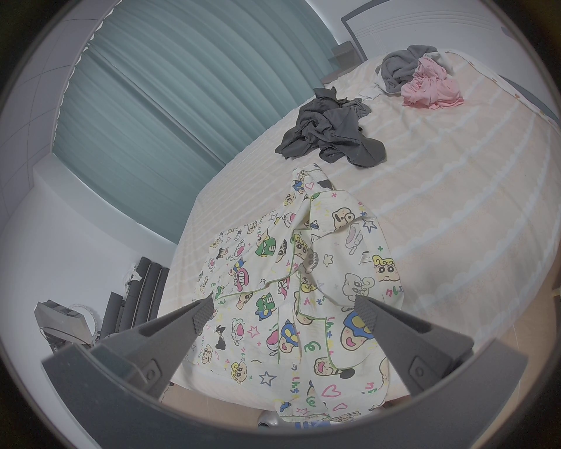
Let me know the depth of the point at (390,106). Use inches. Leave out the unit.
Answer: 13.3
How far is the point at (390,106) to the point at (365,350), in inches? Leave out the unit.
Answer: 24.3
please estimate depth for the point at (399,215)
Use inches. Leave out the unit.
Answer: 7.9
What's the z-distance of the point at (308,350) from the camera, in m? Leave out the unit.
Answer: 0.157
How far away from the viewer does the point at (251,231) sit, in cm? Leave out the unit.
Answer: 42.3
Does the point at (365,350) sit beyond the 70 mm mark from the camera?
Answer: Yes.
